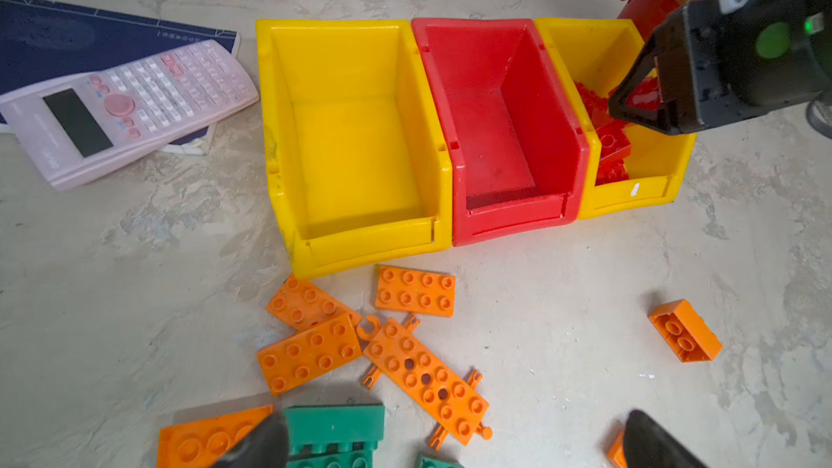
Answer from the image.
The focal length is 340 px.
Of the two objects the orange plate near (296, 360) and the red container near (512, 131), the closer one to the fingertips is the orange plate.
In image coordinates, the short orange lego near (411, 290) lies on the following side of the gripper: left.
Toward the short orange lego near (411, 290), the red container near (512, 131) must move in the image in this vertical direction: down.
